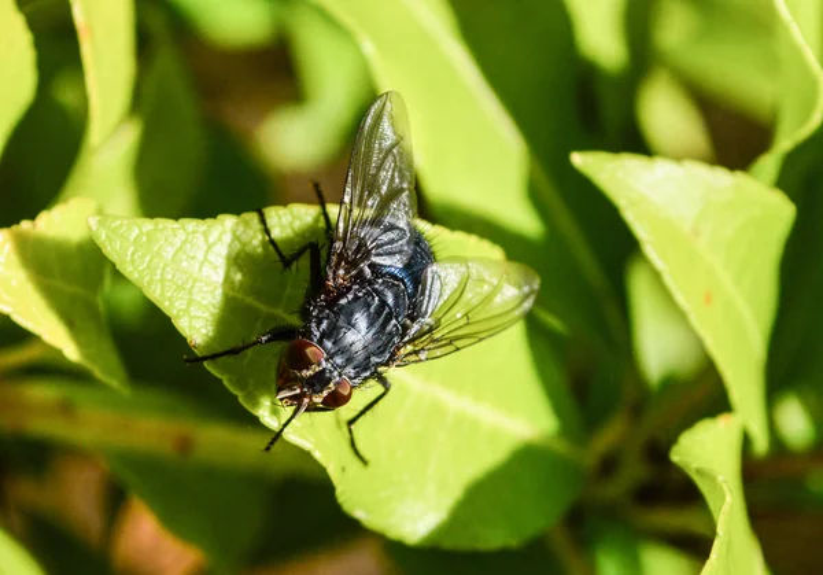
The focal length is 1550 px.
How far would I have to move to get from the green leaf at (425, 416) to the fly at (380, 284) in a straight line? roughly 1.0 centimeters
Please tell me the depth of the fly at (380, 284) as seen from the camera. roughly 7.8 centimeters
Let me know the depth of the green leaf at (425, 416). roughly 7.1 centimeters
